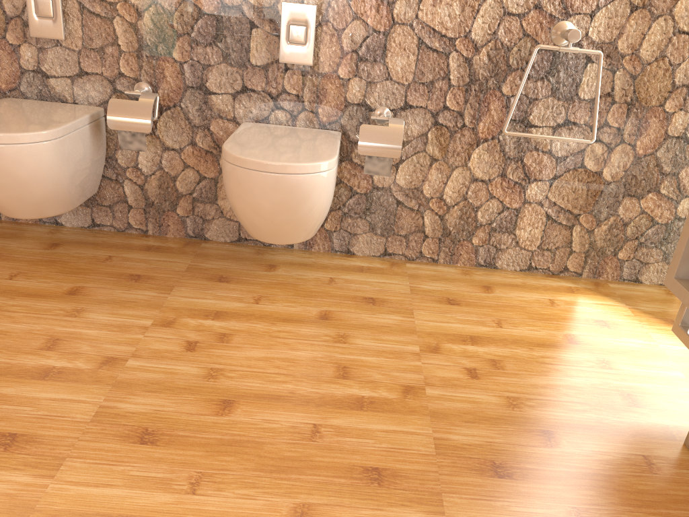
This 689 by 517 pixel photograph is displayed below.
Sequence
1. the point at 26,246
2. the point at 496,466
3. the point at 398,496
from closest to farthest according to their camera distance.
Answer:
1. the point at 398,496
2. the point at 496,466
3. the point at 26,246

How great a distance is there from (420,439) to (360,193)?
1.10 meters

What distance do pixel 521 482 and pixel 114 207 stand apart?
1.80m

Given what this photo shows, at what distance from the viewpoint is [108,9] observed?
2071 mm

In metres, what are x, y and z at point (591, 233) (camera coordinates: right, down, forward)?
(0.98, -0.10, 2.36)

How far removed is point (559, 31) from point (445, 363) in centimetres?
119

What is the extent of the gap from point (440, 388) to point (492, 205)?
0.91 m

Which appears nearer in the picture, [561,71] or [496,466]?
[496,466]

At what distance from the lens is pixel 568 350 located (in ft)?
6.35

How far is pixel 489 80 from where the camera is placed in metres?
2.13

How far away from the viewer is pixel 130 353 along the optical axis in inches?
66.5

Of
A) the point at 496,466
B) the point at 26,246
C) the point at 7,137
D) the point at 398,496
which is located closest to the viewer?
the point at 398,496

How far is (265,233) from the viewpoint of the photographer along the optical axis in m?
1.99

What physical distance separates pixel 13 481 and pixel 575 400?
1419 millimetres

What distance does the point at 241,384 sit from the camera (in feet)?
5.29

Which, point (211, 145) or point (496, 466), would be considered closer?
point (496, 466)

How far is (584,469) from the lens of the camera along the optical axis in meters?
1.44

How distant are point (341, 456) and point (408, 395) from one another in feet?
1.02

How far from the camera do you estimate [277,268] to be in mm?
2282

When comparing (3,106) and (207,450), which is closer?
(207,450)

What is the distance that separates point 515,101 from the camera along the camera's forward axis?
2049mm

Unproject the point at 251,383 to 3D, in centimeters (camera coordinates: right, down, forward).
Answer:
(-25, 34, 162)

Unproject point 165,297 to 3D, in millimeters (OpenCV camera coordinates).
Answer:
(-599, 130, 2000)
